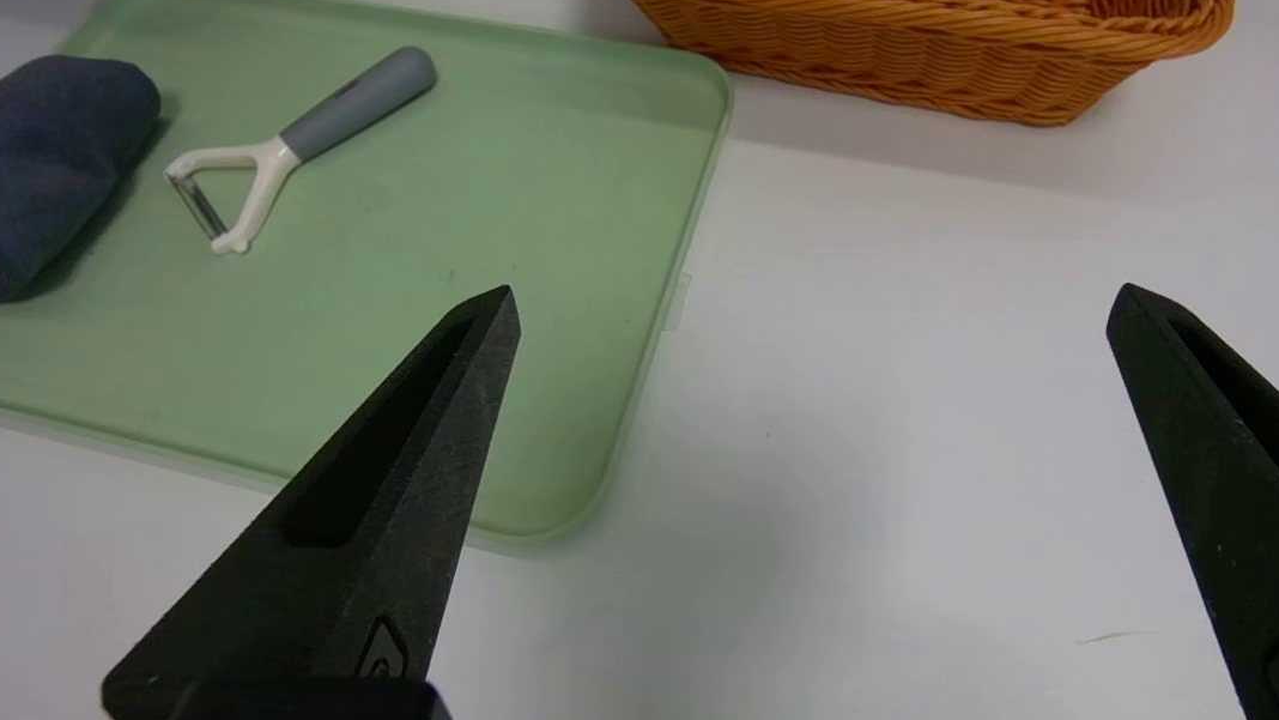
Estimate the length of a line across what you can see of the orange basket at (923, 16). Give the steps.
Real size ≈ 25.9 cm
Edges: (648, 16), (1230, 16)
Apparent size = 1230 - 648 = 582 px
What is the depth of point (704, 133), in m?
0.404
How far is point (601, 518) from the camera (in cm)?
31.4
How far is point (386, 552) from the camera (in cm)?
7.4
